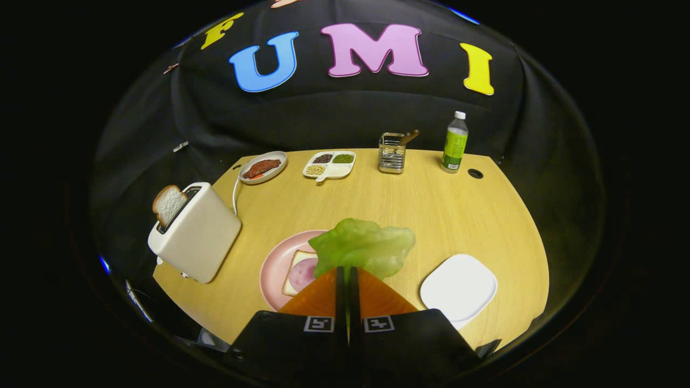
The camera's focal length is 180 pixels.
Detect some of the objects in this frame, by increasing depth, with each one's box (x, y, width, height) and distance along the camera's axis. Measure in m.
1. white divided dish: [420, 254, 78, 75], 0.229 m
2. ham slice: [288, 258, 30, 35], 0.254 m
3. pink plate: [260, 230, 68, 81], 0.290 m
4. bread slice: [282, 250, 36, 46], 0.291 m
5. green bottle: [441, 111, 27, 63], 0.392 m
6. wire basket: [379, 133, 27, 41], 0.474 m
7. white divided dish: [303, 151, 53, 31], 0.527 m
8. cooked meat: [243, 160, 38, 19], 0.599 m

